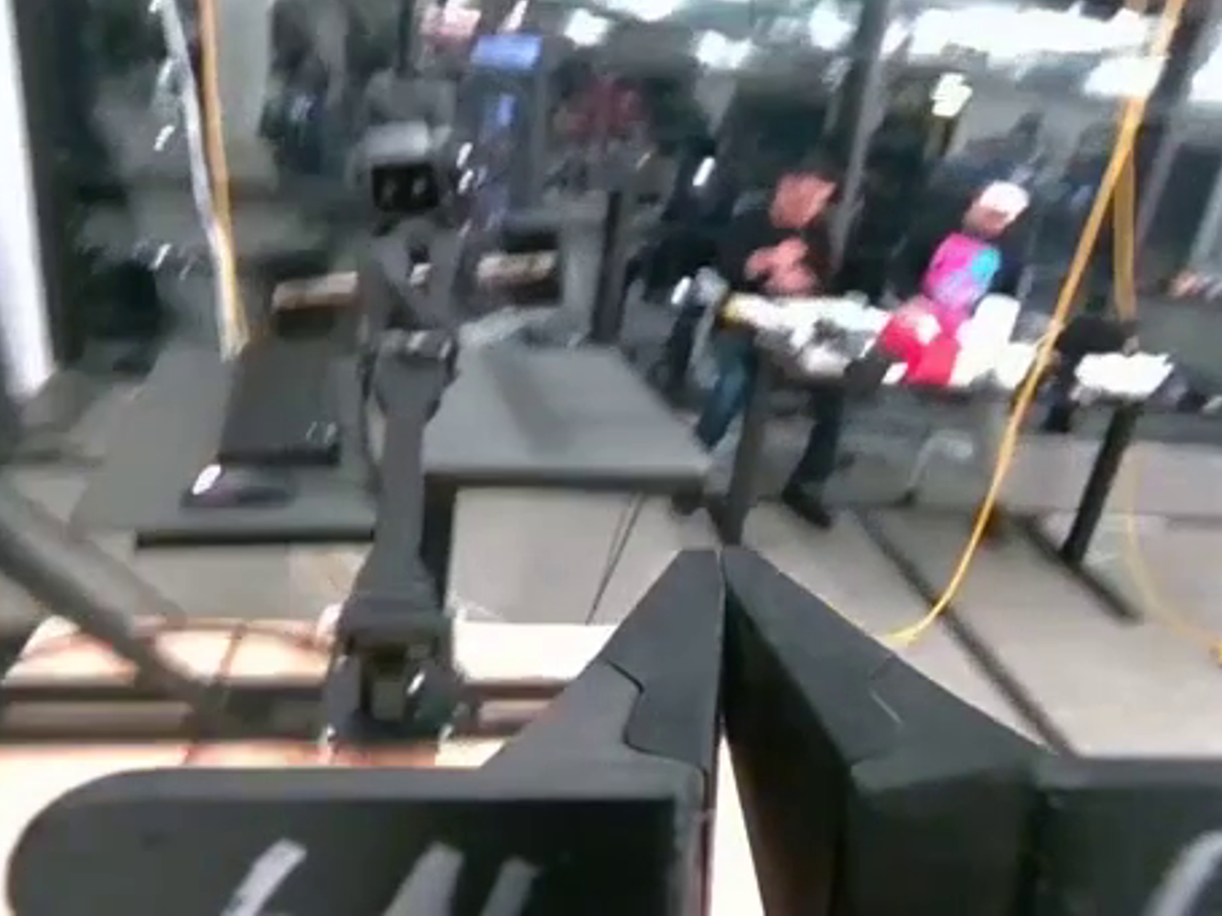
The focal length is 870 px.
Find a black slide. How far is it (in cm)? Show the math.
Pixel: (286, 396)
Edges: (229, 402), (339, 402)
Span in pixels = 339 - 229 = 110 px
Real span ~ 15.8 cm
Distance = focal length * real span / span in pixels = 870 * 15.8 / 110 = 125.0 cm
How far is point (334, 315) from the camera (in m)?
0.549
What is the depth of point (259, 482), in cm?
108.1
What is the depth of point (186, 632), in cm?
92.1
